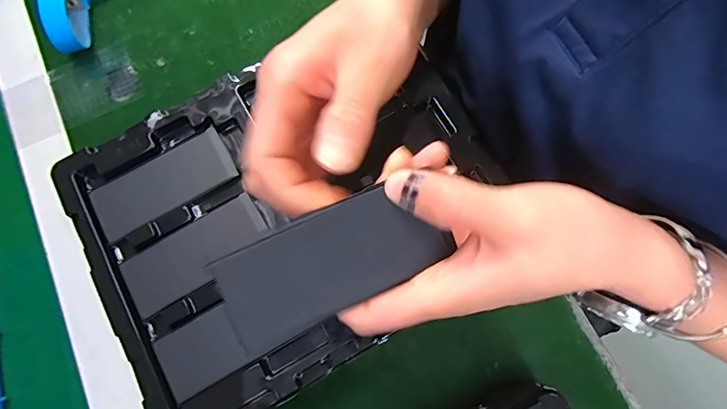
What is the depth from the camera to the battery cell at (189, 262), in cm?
29.1
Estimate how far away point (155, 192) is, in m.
0.303
